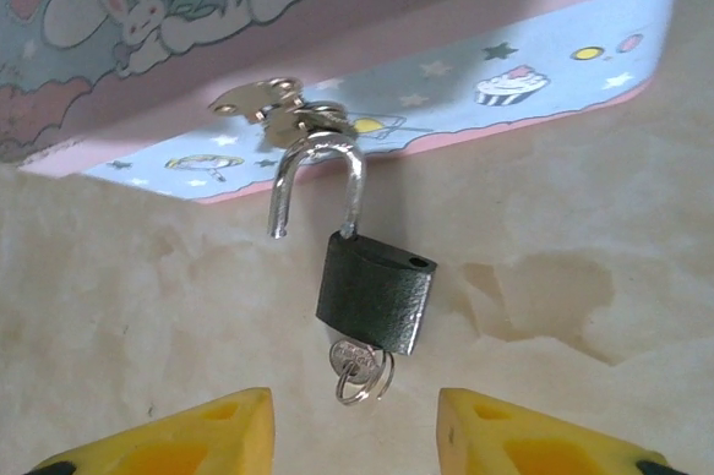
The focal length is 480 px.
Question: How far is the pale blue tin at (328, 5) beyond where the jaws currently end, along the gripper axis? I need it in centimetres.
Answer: Roughly 2.7 cm ahead of the tips.

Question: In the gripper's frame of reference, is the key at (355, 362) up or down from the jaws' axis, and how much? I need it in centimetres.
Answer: Go 3.4 cm down.

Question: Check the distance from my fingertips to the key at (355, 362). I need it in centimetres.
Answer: Around 6.3 cm to the key at (355, 362).

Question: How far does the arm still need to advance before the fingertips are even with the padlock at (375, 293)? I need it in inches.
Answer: 1.8 in or so.

